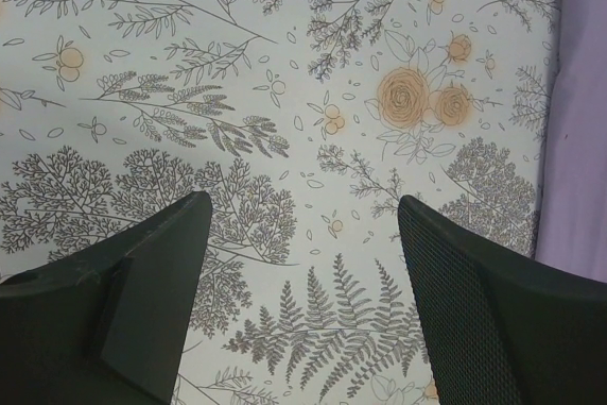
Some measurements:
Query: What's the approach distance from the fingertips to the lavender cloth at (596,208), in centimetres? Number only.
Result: 10.7
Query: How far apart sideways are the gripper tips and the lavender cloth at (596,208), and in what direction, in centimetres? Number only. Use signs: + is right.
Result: 24.8
